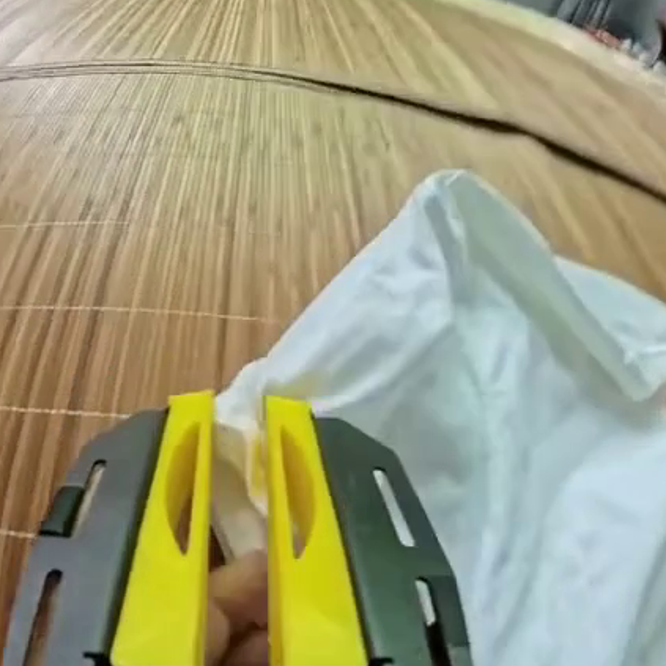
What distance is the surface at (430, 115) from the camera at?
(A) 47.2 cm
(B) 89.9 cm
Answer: (A) 47.2 cm
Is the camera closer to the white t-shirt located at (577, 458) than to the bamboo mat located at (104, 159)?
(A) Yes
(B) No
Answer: (A) Yes
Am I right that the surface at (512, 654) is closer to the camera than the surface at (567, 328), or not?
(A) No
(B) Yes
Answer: (B) Yes
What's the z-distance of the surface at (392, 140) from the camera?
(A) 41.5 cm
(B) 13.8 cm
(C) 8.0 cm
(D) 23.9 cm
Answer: (A) 41.5 cm
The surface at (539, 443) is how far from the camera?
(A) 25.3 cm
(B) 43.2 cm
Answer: (A) 25.3 cm
